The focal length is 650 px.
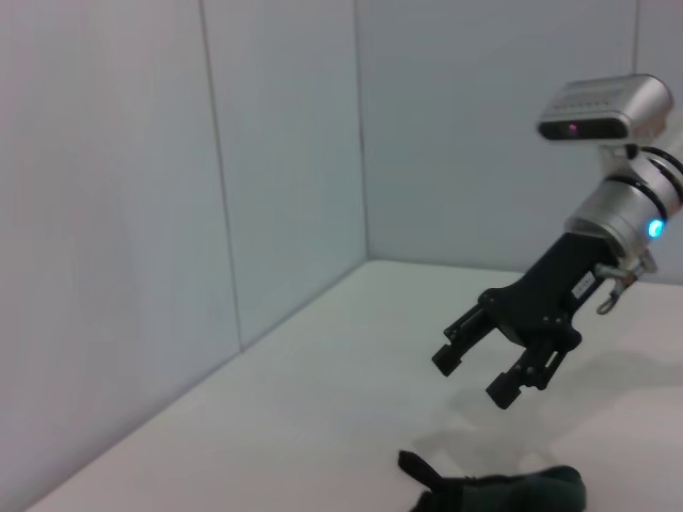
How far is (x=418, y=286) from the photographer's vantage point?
3.164 feet

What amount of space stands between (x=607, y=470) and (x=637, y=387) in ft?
0.51

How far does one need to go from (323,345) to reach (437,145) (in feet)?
1.24

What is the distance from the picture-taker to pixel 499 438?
58.1 centimetres

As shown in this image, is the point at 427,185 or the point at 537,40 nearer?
the point at 537,40

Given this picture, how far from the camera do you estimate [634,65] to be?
2.783ft

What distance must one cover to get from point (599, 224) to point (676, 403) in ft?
0.79

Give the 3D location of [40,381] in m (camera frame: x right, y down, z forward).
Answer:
(-0.241, 0.100, 0.537)

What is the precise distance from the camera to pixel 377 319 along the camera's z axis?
0.85 meters

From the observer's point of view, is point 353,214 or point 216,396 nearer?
point 216,396

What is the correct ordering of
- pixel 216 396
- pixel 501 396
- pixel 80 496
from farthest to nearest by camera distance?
pixel 216 396, pixel 80 496, pixel 501 396

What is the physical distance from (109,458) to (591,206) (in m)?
0.46

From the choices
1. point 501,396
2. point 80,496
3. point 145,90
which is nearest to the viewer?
point 501,396

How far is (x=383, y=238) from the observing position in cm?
106.8

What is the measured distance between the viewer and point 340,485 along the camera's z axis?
1.735ft

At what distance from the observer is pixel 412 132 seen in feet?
3.25

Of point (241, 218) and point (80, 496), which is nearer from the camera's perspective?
point (80, 496)

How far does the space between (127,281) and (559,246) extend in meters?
0.38

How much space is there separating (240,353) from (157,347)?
14.2 cm

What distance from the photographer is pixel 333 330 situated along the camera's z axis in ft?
2.70

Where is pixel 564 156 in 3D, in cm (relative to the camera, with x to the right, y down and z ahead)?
(32.1, -14.4, 91.5)

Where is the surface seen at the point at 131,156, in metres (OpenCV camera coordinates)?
(-0.183, -0.093, 0.592)

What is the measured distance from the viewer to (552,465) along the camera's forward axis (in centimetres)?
54.0
